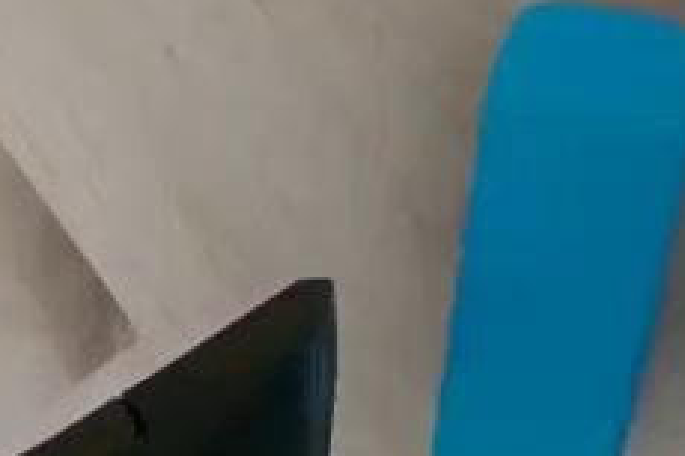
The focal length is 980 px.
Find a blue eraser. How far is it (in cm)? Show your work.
Pixel: (573, 257)
Endpoints: (461, 238), (665, 284)
Apparent size = √((665 - 461)² + (284 - 238)²) = 209 px
Real size ≈ 2.1 cm
Depth = focal length × real size / apparent size = 980 × 2.1 / 209 = 9.8 cm
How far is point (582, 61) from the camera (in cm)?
9.3
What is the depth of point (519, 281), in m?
0.100
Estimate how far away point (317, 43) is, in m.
0.107
